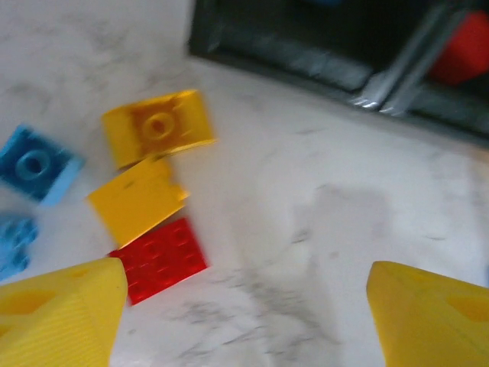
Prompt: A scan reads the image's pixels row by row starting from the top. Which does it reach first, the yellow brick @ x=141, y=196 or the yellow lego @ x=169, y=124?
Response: the yellow lego

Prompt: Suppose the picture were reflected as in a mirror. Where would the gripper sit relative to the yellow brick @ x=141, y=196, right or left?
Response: left

